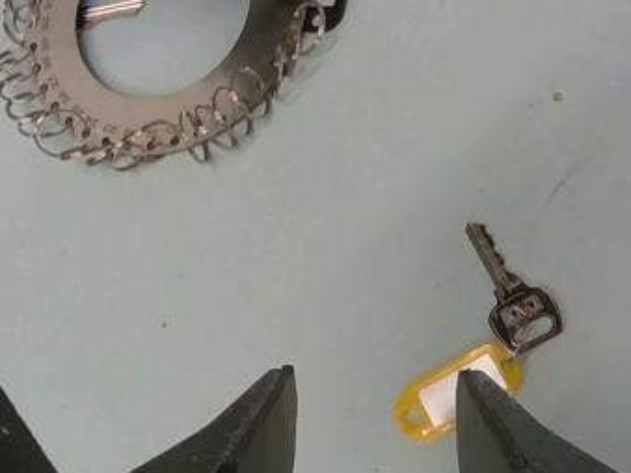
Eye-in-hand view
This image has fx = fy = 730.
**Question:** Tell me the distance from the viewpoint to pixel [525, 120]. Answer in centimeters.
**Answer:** About 28.2cm.

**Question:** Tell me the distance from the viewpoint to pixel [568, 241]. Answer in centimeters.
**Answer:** About 26.2cm.

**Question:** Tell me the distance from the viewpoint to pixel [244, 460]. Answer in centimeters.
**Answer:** About 9.5cm.

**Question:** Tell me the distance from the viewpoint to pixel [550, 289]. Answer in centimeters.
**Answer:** About 25.9cm.

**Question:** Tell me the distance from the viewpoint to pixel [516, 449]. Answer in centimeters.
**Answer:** About 9.5cm.

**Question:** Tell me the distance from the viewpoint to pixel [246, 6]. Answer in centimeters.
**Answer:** About 33.6cm.

